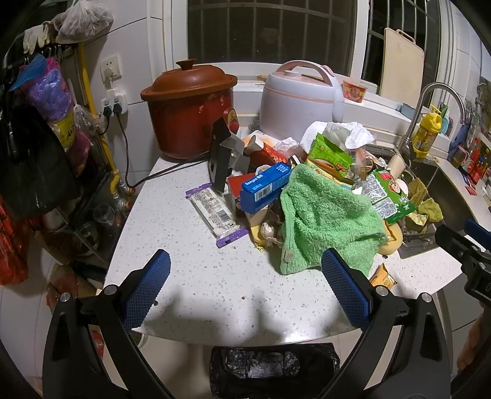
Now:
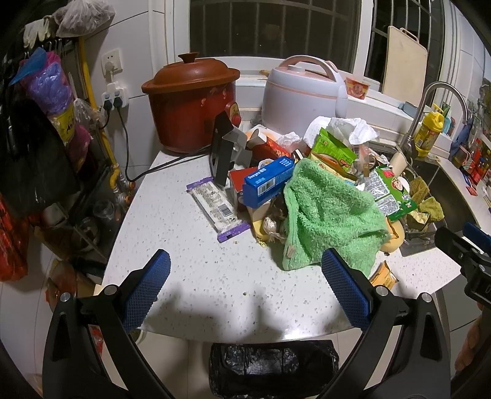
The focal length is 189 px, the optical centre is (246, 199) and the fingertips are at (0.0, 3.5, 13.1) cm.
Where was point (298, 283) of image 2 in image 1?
[296, 286]
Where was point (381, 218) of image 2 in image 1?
[378, 221]
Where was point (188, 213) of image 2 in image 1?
[187, 218]
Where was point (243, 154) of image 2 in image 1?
[241, 160]
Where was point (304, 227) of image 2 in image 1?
[301, 231]
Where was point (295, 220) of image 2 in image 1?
[292, 225]
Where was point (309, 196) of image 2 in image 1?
[306, 202]
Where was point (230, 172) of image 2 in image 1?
[229, 179]
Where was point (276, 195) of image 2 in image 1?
[274, 201]
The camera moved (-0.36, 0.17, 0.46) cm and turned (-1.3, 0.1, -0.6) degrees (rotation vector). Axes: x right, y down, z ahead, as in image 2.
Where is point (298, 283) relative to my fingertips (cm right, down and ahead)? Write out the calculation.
In image 1: (296, 286)
Lens distortion: too large to triangulate
Estimated depth ≈ 23.4 cm
Right of the camera ≈ 7.0 cm
Down from the camera ≈ 11.4 cm
From the fingertips = (right, down, depth) − fingertips = (7.0, 11.4, 23.4) − (0.0, 3.5, 13.1) = (7.0, 7.9, 10.3) cm
If I closed now, would that point be between the fingertips? no
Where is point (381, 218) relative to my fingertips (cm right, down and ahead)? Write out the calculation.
In image 1: (378, 221)
Lens distortion: too large to triangulate
Estimated depth ≈ 23.0 cm
Right of the camera ≈ 20.2 cm
Down from the camera ≈ 2.9 cm
From the fingertips = (right, down, depth) − fingertips = (20.2, 2.9, 23.0) − (0.0, 3.5, 13.1) = (20.2, -0.6, 9.9) cm
If I closed now, would that point be between the fingertips? no
